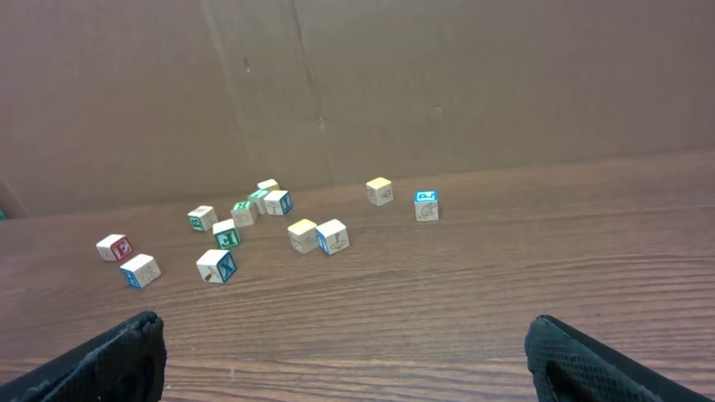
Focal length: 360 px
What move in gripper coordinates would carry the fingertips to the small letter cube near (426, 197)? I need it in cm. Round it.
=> In gripper coordinates, the offset from the fingertips to the small letter cube near (426, 197) is 9 centimeters right, 13 centimeters down and 37 centimeters forward.
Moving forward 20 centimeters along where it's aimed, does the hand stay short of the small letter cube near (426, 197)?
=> Yes.
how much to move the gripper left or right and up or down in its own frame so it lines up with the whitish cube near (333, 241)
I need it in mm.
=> The sideways and vertical offset from the gripper's axis to the whitish cube near (333, 241) is 28 millimeters left and 165 millimeters down.
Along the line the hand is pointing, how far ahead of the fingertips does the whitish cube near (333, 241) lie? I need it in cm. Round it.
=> 32 centimeters more.
